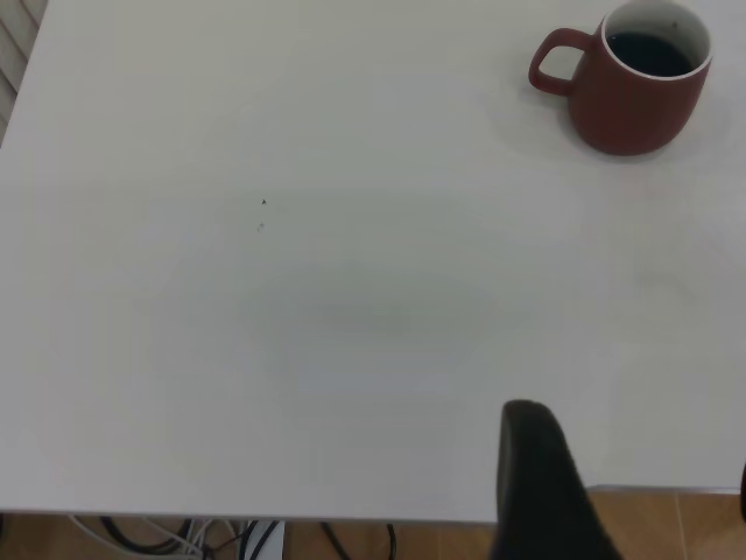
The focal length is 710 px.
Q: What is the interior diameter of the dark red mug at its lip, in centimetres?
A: 7.0
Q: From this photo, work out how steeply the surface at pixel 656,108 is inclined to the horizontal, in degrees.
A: 87
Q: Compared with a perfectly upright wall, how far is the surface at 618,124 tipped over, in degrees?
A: 3
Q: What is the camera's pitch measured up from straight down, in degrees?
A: 25
